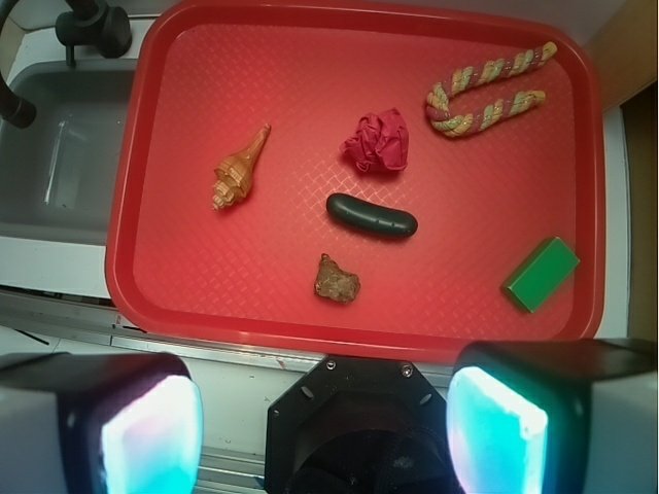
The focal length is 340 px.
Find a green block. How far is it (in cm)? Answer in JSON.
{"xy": [552, 261], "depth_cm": 26.9}
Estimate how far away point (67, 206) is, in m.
0.307
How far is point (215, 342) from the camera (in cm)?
29.1
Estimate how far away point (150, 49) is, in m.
0.303
